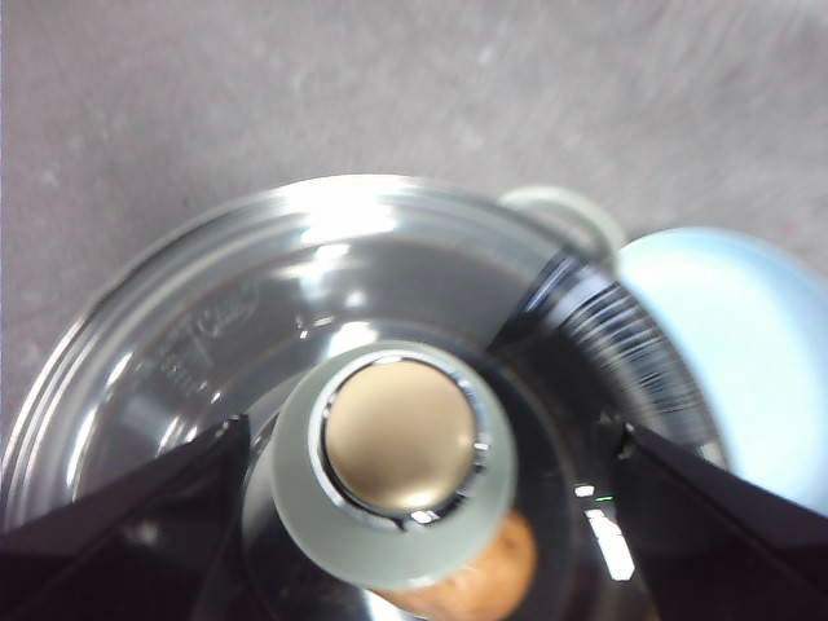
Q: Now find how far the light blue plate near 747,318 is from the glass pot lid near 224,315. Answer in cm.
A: 33.9 centimetres
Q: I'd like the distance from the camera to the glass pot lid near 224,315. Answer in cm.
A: 23.8 centimetres
